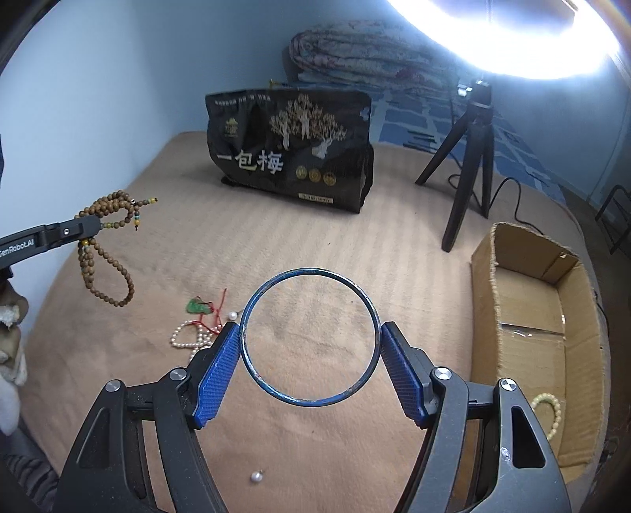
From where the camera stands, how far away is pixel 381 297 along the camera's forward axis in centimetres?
23.0

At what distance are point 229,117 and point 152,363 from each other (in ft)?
1.05

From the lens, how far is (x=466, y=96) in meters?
0.17

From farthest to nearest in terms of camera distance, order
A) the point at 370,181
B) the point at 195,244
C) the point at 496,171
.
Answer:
1. the point at 496,171
2. the point at 370,181
3. the point at 195,244

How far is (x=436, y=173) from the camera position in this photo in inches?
14.02

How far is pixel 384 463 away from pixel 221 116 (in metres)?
0.43

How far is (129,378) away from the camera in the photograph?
18.4 centimetres

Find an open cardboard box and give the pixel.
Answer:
(525, 292)

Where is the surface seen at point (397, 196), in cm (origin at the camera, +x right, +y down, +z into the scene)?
(12.5, -9.4, 32.1)

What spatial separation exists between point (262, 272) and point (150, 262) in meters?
0.16

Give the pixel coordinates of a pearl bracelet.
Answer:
(189, 336)

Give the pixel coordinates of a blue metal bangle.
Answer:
[252, 308]

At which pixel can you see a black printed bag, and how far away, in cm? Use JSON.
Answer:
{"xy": [292, 150], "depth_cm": 27.8}

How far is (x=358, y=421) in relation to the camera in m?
0.16

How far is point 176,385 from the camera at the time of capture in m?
0.07

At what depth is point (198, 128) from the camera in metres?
0.56

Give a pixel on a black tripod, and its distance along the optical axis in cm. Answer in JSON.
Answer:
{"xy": [469, 158], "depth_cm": 20.8}

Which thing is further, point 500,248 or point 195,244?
point 195,244

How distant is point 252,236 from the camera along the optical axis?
0.948 feet

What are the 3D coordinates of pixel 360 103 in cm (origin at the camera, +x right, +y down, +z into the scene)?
(5.1, -16.3, 20.7)

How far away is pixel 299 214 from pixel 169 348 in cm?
22.1

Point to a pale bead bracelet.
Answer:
(550, 414)

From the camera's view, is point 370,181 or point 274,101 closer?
point 274,101
